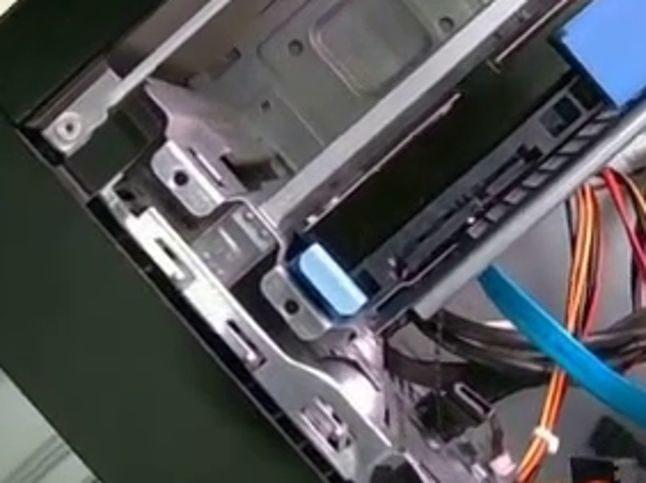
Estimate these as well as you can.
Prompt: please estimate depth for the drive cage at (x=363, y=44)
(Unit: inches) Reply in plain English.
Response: From the lens, the drive cage at (x=363, y=44) is about 13.4 inches away.

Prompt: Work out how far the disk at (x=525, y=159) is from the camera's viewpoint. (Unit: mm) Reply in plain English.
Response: Measured from the camera, the disk at (x=525, y=159) is 193 millimetres away.

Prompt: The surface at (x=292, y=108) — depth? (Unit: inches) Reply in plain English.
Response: From the lens, the surface at (x=292, y=108) is about 13.6 inches away.

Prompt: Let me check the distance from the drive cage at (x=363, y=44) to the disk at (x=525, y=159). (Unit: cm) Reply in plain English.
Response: The real-world distance between the drive cage at (x=363, y=44) and the disk at (x=525, y=159) is approximately 16.0 centimetres.

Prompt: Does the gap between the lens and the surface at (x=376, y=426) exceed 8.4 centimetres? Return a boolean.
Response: true

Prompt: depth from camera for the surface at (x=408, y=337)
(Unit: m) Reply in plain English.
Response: Along the camera's viewing axis, the surface at (x=408, y=337) is 0.296 metres out.

